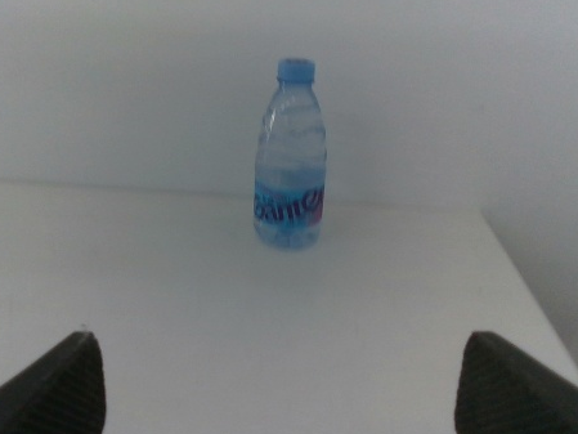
- Is the point at (66, 36) or the point at (281, 290) the nearer one?
- the point at (281, 290)
- Is the point at (473, 94) or the point at (77, 377) the nearer one?
- the point at (77, 377)
- the depth at the point at (0, 27)?
- 57.5 cm
- how far is it the point at (372, 80) to the point at (473, 94)
- 10.2 cm
- How far off is the point at (372, 80) from whoever took this picture?
- 60.1 cm
- I'd like the distance from the camera to the point at (95, 135).
- 63.0 cm
- Please estimate how far the point at (281, 290) lies from the point at (77, 377).
- 38.7 cm
